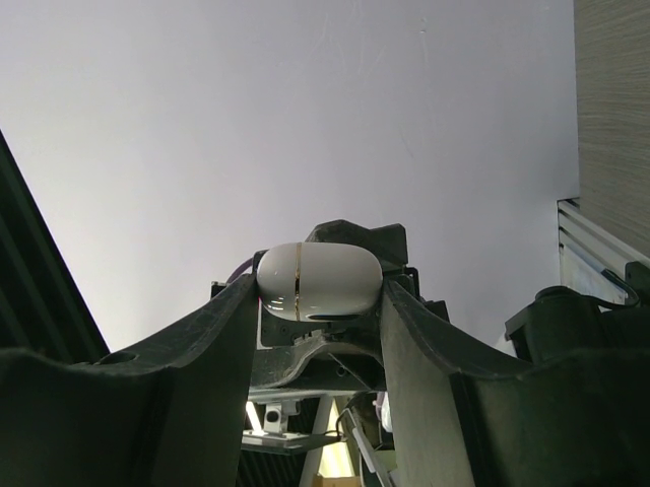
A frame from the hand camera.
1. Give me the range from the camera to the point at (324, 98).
That's 61.4 centimetres.
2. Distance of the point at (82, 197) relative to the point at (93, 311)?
I'd say 24.7 centimetres.
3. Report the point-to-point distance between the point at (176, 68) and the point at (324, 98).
Roughly 24.0 centimetres in a straight line.
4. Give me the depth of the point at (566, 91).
Roughly 56.5 centimetres.
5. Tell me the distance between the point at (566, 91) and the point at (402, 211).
Around 29.0 centimetres.
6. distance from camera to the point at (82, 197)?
About 72.2 centimetres from the camera.
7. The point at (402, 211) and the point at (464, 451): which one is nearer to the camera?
The point at (464, 451) sits closer.
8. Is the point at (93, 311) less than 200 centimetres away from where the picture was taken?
Yep.
